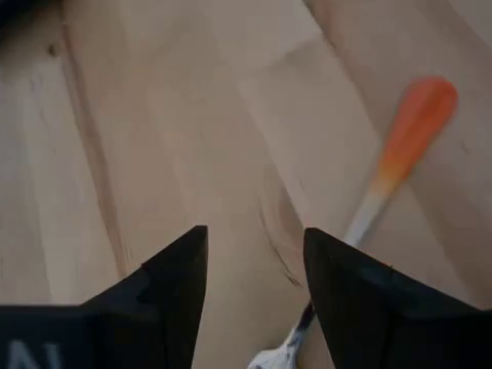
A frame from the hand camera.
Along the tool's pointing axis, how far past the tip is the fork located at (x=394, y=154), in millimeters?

14 mm in the pointing direction.

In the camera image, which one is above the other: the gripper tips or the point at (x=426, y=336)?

The gripper tips appear above the point at (x=426, y=336) in the camera image.

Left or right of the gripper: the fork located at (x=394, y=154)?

Right, no doubt.

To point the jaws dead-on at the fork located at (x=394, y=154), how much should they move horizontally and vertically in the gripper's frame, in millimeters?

Move the gripper 46 mm right and 27 mm up.

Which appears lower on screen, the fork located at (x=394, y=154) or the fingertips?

The fingertips are lower in the picture.

